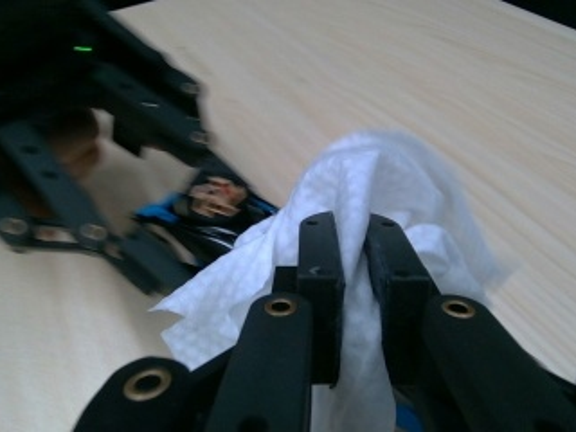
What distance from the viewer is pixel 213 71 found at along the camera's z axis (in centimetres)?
32.3

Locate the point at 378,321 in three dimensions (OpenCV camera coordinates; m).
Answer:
(0.019, 0.021, 0.079)

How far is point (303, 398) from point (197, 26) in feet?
1.315

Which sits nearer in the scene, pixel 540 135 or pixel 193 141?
pixel 193 141

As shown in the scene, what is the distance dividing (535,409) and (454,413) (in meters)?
0.014

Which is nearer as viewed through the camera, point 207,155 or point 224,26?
point 207,155

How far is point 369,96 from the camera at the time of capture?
290 millimetres

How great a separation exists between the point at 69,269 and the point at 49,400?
0.212 feet

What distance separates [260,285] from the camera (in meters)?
0.095

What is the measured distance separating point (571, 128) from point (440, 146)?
0.312 feet

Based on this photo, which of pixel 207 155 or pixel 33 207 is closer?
pixel 33 207

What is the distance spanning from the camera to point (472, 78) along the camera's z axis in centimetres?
29.9

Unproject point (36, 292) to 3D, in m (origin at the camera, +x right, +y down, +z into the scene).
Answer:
(-0.122, 0.037, 0.196)

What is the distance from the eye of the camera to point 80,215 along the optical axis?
132 mm

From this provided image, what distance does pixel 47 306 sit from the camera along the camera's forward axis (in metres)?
0.190

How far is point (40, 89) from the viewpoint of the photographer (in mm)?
139

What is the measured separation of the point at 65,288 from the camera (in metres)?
0.197

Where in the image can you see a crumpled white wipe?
[377,170]

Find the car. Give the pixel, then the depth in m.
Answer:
(206, 211), 0.150 m
